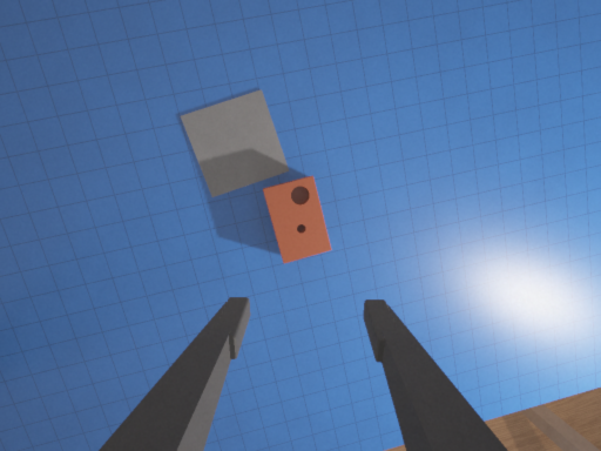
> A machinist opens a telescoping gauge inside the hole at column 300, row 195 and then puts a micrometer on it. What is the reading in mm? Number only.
19
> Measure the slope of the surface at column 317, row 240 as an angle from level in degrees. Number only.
0
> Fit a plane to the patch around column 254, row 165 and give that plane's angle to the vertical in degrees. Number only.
90
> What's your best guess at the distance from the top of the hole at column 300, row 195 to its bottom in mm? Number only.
16
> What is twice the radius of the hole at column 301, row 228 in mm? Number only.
9
